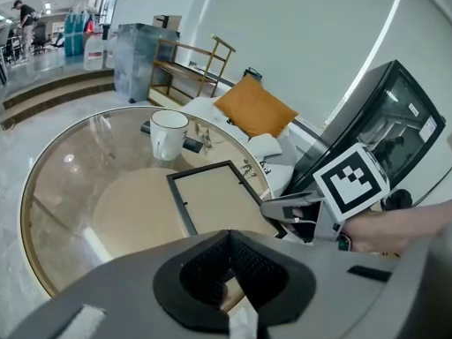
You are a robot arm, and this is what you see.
**Question:** Tell me the distance from the viewpoint to the white mug. Answer "none" if you can't see it.
**Answer:** Roughly 23.0 cm from the viewpoint.

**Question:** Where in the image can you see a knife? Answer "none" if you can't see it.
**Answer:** none

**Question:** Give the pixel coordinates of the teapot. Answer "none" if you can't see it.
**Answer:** none

